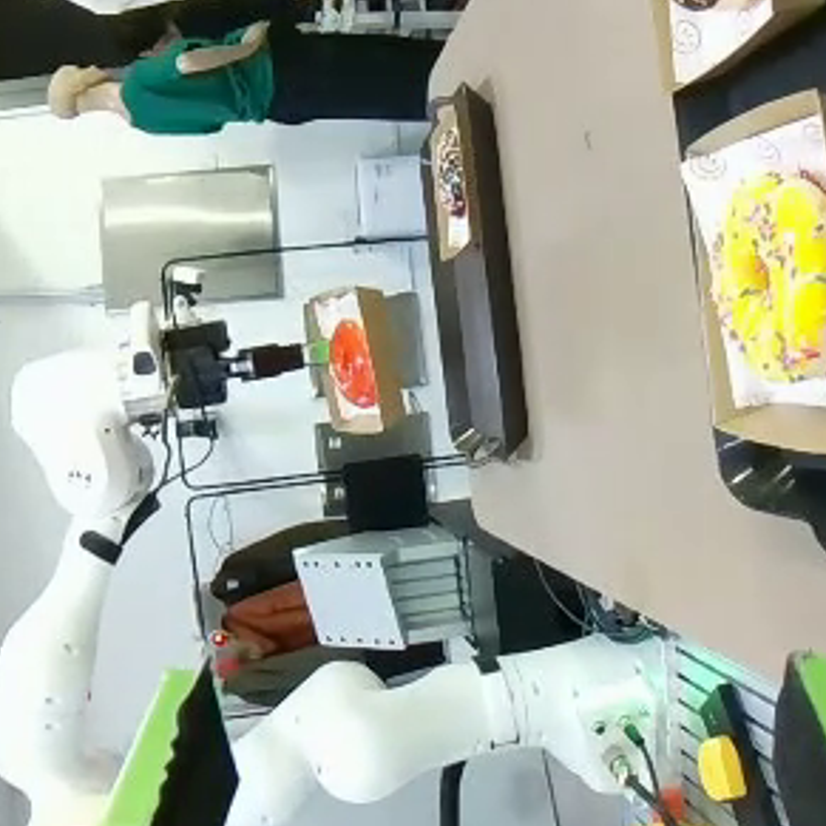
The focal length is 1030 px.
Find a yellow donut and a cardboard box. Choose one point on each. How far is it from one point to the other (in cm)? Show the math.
Yellow donut: at (776, 288), depth ≈ 43.2 cm
Cardboard box: at (807, 430), depth ≈ 42.4 cm
Gap across the image ≈ 6.2 cm
Depth gap = 43.2 − 42.4 = 0.8 cm
Straight-line distance = √(gap across the image² + depth gap²) = √(6.2² + 0.8²) = 6.3 cm
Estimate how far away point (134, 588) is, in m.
4.233
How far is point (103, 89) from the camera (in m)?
2.881
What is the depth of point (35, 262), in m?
4.115
